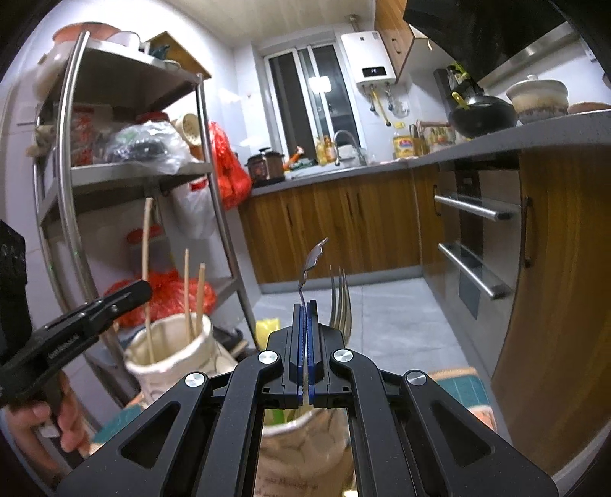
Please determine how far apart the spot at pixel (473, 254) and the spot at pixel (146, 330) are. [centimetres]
approximately 84.6 centimetres
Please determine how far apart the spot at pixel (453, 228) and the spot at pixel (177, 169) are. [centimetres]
approximately 98.3 centimetres
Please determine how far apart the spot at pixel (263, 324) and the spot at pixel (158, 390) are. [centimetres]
approximately 9.9 centimetres
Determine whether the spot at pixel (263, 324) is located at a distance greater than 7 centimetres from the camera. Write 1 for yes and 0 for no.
1
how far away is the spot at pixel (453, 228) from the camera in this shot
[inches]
approximately 31.8 inches
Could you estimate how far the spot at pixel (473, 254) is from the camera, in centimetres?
approximately 63.8 centimetres
